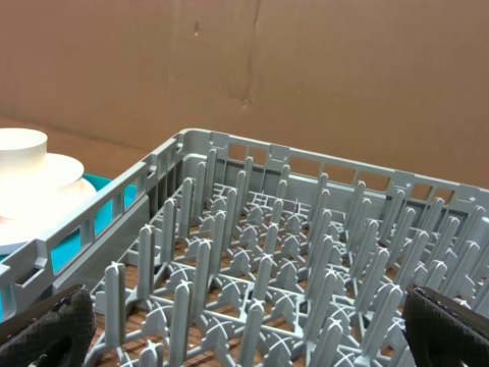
> From the camera, how far is the white bowl at (17, 202)? [inches]
14.4
> How distant is the round white plate at (8, 233) from the gripper fingertips? [inches]
13.8
> Gripper needs to go left or right to reach the white bowl at (17, 202)?
left
